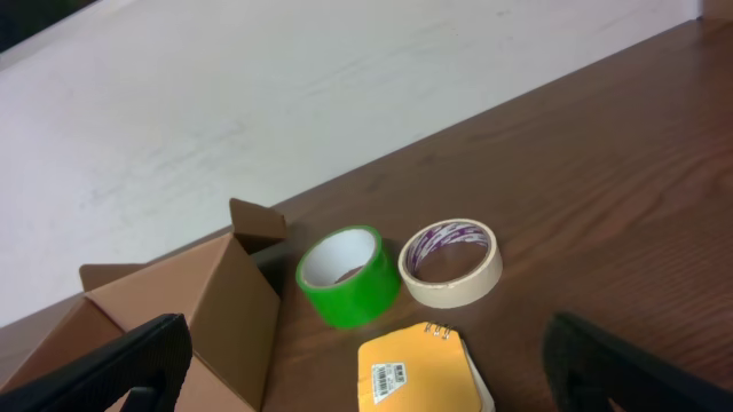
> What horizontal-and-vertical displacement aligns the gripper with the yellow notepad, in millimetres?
right 37 millimeters / down 139 millimeters
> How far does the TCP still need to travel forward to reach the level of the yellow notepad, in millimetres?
roughly 109 millimeters
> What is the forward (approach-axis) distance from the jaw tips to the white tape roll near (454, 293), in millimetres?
roughly 173 millimeters
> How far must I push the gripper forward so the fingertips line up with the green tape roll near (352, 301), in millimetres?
roughly 185 millimeters
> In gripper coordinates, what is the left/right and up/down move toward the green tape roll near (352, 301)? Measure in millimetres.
left 11 millimeters / down 138 millimeters
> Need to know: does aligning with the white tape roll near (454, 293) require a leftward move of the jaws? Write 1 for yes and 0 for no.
0
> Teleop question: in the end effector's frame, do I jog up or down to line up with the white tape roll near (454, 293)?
down
